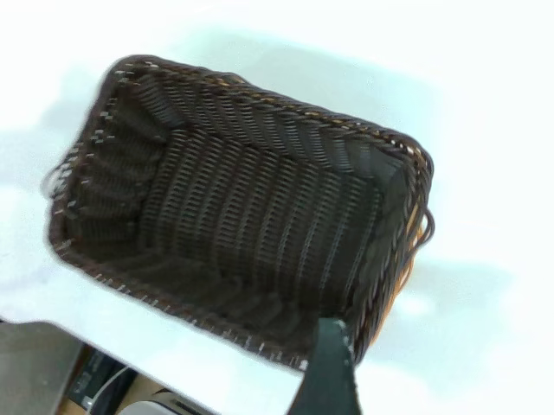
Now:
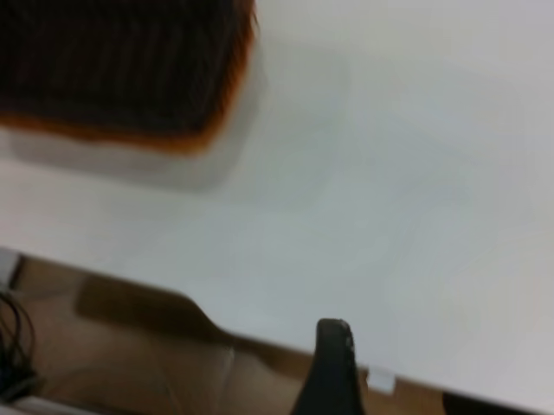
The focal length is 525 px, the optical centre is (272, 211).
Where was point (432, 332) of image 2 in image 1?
out of view
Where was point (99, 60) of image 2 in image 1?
[250, 219]
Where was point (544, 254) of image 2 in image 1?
out of view
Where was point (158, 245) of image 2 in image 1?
out of view
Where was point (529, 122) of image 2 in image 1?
out of view
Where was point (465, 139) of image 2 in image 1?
out of view
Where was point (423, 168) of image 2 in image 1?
out of view
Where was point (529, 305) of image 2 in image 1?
out of view
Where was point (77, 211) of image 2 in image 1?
[212, 372]
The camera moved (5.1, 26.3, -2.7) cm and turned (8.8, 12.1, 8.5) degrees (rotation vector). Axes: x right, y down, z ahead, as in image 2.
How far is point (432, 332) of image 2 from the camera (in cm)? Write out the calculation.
Same point in image 1: out of view, so can't triangulate
Depth ≈ 47.9 cm
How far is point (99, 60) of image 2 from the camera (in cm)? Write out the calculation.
Same point in image 1: (250, 219)
Lens distortion: small
With the camera's turn undone = (250, 219) rotated by (-8.8, -12.1, -8.5) degrees = (143, 314)
Disparity in y = 314 − 60 = 254 px
Pixels from centre = 314 − 211 = 103 px
Depth = (focal length × move down − pixels from centre × move ahead) / disparity = (525 × 26.3 − 103 × (-2.7)) / 254 = (13807.5 − (-278.1)) / 254 = 14085.6 / 254 = 55.5 cm
